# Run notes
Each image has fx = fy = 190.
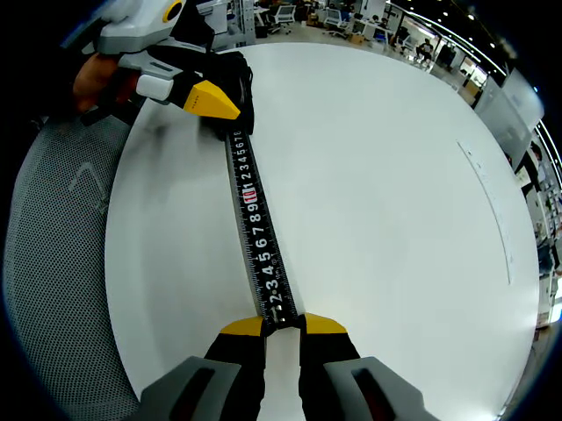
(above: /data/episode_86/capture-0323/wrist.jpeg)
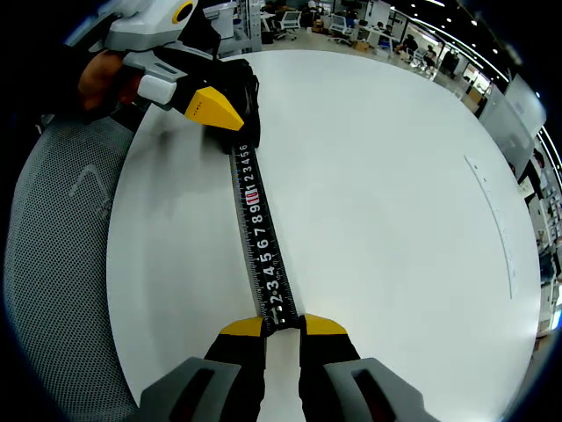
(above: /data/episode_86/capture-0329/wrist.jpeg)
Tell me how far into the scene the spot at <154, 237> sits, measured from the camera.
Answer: 148 millimetres
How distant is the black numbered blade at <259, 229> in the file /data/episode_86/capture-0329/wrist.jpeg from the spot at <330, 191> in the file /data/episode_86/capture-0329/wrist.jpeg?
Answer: 81 millimetres
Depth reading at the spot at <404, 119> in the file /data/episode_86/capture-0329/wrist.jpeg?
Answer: 231 millimetres
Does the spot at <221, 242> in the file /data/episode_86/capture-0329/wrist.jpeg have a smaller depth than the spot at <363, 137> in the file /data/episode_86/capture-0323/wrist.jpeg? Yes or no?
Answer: yes
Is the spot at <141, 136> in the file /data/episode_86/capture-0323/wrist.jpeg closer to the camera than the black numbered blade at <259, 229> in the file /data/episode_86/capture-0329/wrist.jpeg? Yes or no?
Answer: no
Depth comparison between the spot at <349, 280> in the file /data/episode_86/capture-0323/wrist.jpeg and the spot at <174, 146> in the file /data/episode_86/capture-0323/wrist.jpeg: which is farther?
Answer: the spot at <174, 146> in the file /data/episode_86/capture-0323/wrist.jpeg
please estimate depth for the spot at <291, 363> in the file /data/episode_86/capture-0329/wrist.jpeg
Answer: 113 millimetres
